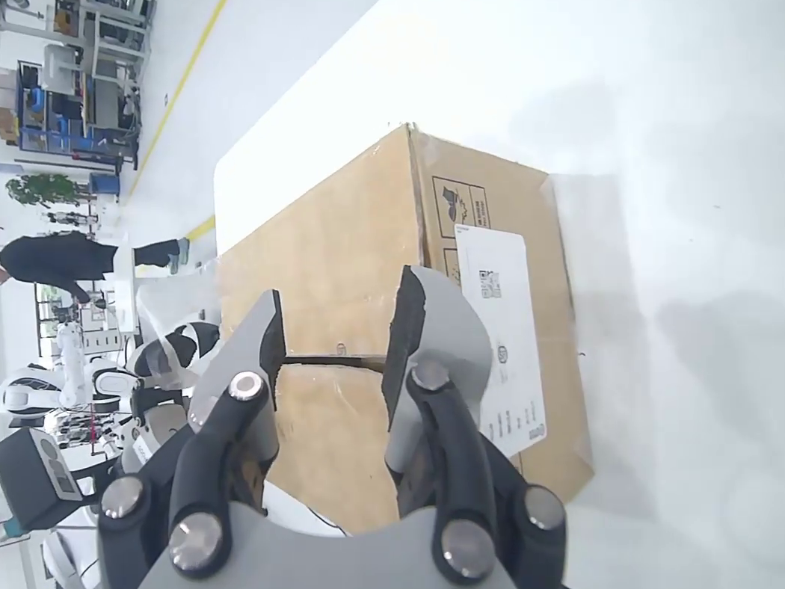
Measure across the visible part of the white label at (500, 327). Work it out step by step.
Real size ≈ 12.5 cm
Endpoints: (488, 229), (516, 453)
Apparent size = sqrt((516 - 488)^2 + (453 - 229)^2) = 226 px
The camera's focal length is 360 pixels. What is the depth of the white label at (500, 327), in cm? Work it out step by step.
Depth = focal length * real size / apparent size = 360 * 12.5 / 226 = 19.9 cm
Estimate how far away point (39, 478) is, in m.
0.238
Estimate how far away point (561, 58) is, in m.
0.255
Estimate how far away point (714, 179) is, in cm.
19.5
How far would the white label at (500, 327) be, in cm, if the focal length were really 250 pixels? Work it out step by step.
Depth = focal length * real size / apparent size = 250 * 12.5 / 226 = 13.8 cm
